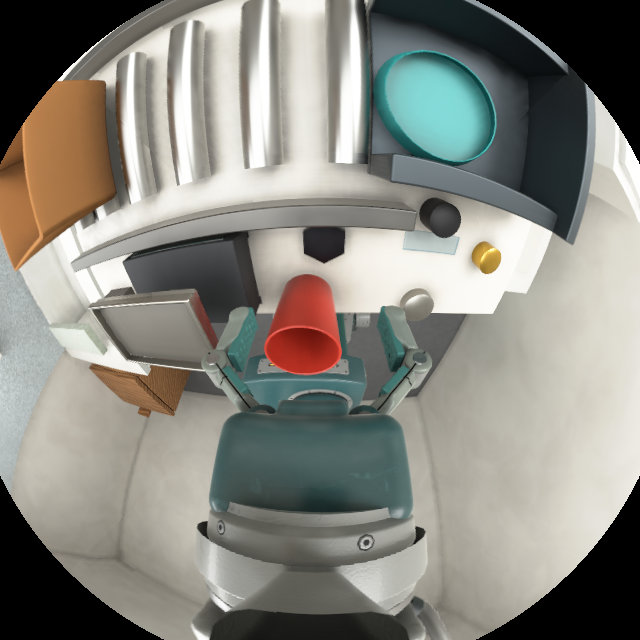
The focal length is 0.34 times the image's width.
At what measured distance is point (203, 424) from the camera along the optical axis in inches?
79.35

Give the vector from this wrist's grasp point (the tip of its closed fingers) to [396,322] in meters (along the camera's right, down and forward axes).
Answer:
(0.040, 0.004, -0.018)

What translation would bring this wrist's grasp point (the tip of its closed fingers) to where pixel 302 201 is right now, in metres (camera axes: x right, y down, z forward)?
(-0.013, -0.100, 0.046)

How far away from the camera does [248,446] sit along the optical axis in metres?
0.049

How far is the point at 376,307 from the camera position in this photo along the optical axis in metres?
0.270

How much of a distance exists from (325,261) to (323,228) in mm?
37

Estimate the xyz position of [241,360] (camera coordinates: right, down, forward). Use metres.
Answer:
(-0.038, 0.019, 0.097)

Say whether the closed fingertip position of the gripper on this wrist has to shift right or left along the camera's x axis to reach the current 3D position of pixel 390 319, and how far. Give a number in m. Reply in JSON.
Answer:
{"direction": "right", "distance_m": 0.038}

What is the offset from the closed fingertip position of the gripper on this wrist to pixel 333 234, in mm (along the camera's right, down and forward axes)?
(15, -80, 76)

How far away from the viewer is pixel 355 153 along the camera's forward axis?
12.5cm

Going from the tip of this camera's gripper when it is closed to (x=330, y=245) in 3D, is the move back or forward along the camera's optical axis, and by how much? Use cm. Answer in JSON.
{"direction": "forward", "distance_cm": 8.3}

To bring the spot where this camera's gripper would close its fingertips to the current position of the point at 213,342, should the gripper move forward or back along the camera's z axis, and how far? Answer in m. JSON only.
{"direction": "forward", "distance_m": 0.033}

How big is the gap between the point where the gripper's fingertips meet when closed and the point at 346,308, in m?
0.156

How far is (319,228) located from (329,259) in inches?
1.41

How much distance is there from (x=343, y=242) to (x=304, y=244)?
39 millimetres

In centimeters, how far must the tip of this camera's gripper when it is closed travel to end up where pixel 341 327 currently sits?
56.6

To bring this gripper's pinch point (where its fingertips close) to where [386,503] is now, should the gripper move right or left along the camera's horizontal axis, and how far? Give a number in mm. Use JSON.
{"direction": "right", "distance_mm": 18}

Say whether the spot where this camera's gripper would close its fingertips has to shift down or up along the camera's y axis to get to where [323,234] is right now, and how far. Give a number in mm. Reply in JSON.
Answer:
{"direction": "up", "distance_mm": 80}

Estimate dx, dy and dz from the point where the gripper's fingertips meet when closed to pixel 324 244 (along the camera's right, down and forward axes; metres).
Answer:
(0.006, -0.072, 0.082)

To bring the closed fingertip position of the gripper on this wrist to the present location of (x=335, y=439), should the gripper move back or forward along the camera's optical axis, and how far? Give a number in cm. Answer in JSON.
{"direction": "back", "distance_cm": 6.9}
